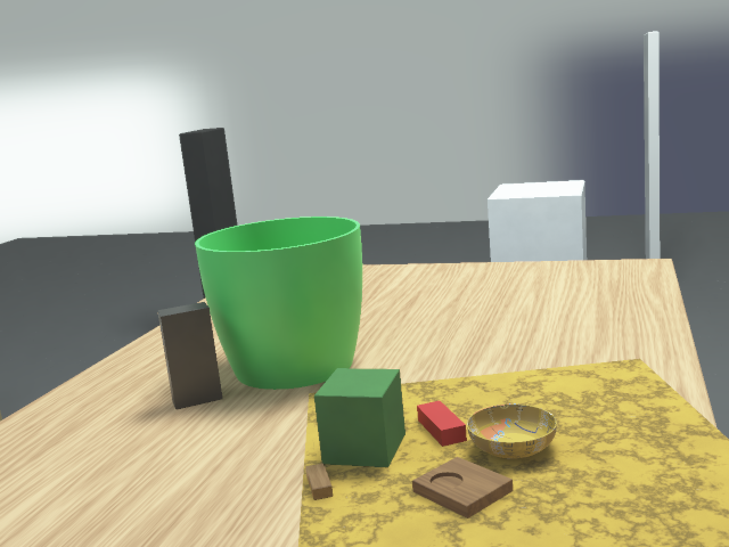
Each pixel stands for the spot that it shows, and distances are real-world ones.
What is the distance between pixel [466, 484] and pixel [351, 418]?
14.2 cm
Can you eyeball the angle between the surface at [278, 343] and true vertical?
11°
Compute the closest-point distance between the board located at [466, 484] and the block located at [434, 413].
5.1 cm
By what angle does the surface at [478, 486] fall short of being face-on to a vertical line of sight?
0°
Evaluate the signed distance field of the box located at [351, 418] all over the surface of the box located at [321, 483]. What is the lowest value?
1.9 cm
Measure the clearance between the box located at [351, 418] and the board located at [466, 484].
5.5 cm
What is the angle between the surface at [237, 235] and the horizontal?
89°
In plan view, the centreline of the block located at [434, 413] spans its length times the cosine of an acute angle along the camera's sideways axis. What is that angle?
73°
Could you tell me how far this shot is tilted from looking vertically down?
76°
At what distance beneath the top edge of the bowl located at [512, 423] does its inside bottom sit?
2.7 cm
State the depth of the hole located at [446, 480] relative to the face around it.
0.5 cm
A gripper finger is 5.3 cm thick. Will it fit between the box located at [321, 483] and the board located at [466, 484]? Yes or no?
yes
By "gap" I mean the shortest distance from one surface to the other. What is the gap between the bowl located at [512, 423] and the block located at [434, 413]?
0.7 cm
